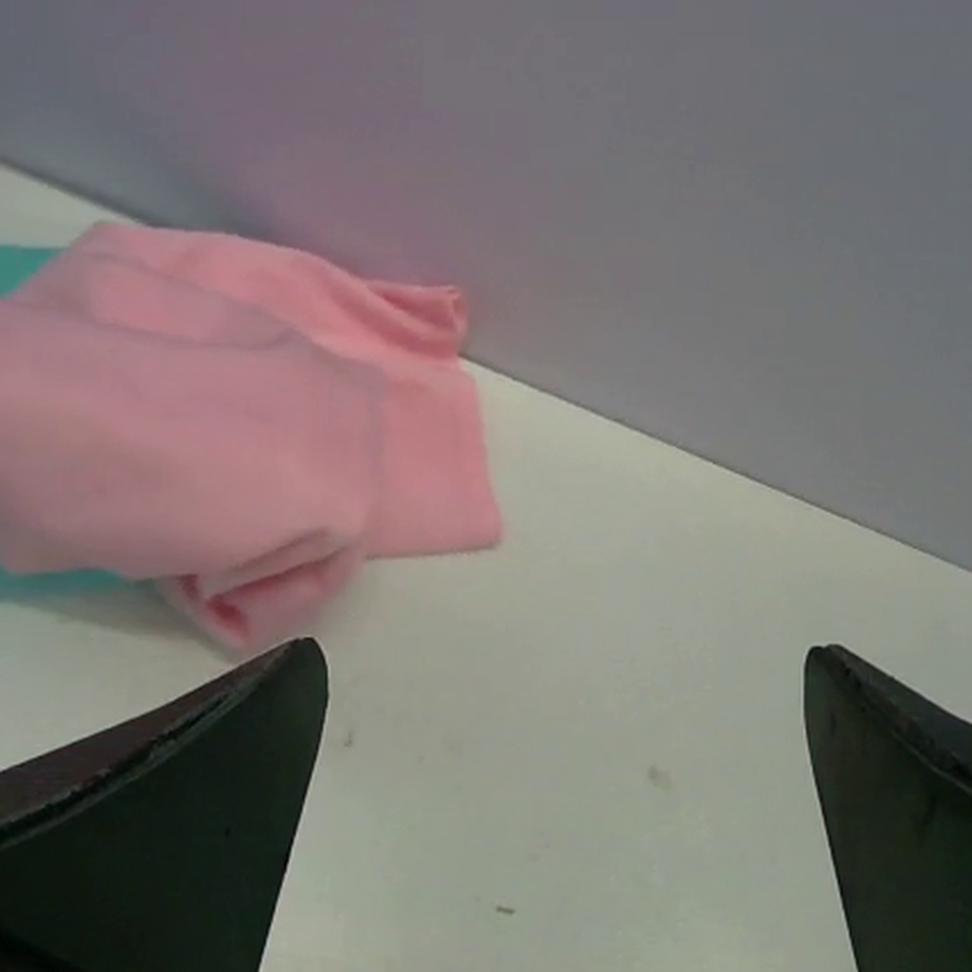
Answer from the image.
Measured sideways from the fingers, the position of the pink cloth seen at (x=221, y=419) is 164 millimeters left.
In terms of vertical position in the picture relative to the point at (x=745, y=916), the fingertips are further up.
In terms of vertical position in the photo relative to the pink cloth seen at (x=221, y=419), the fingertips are further down.
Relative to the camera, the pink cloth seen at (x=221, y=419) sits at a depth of 392 millimeters.
